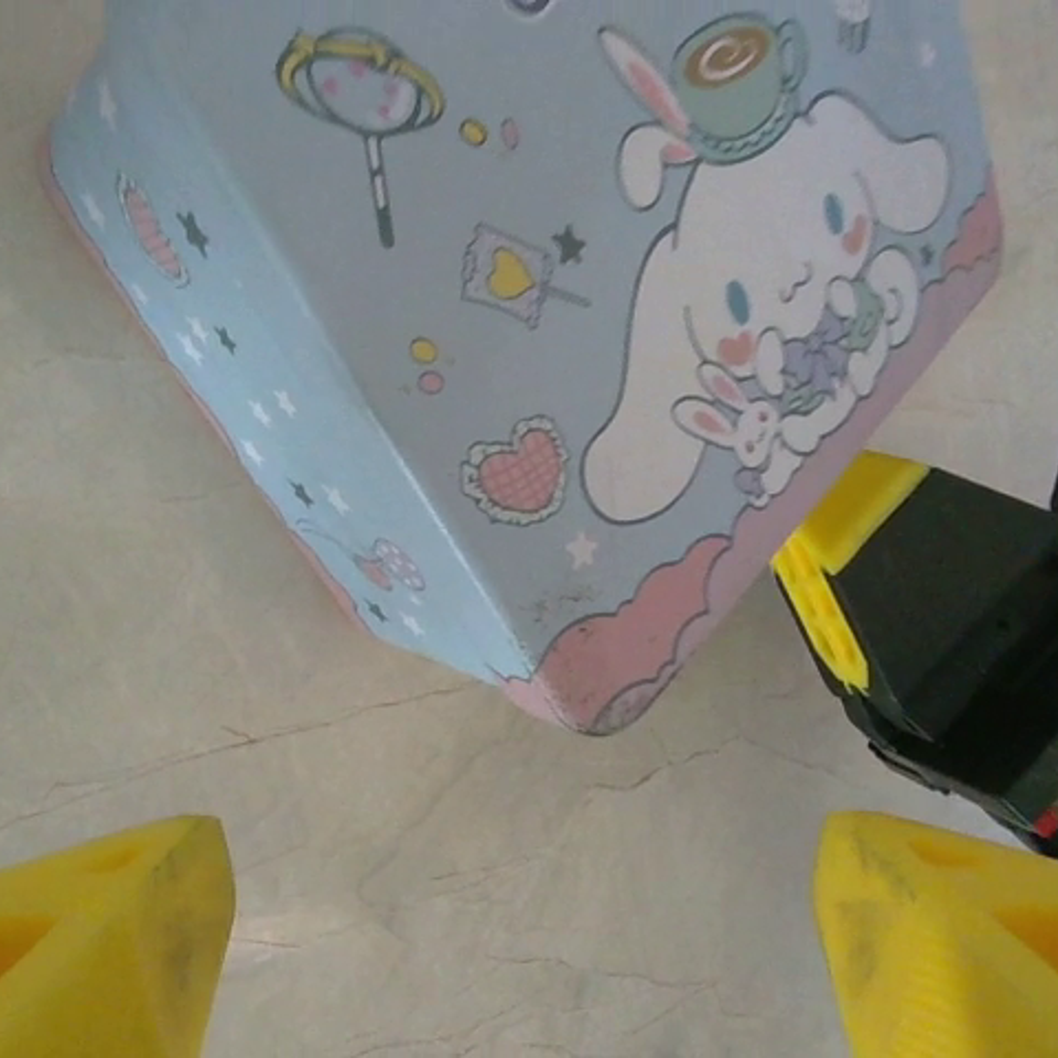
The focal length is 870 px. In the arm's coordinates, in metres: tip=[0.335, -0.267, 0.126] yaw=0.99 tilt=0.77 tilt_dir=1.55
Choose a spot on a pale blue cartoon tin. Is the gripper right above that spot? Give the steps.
Pale blue cartoon tin: pixel (483, 329)
Going straight down, the gripper lands at: (183, 677)
Offset right in the picture: about 0.017 m
Offset up in the picture: about 0.061 m
Picture right, in the arm's axes = (cos(yaw), sin(yaw)) = (cos(0.99), sin(0.99)) = (0.549, 0.836)
Picture up, in the arm's axes = (-sin(yaw), cos(yaw)) = (-0.836, 0.549)
Move = offset right * picture right + offset up * picture up = 0.017 * (0.549, 0.836) + 0.061 * (-0.836, 0.549) = (-0.042, 0.048) m
Target = tip + move = (0.335, -0.267) + (-0.042, 0.048) = (0.293, -0.219) m
Distance to move = sqrt((-0.042)^2 + 0.048^2) = 0.064 m
Lined up (within 0.02 m)? 0.064 >= 0.02, so no
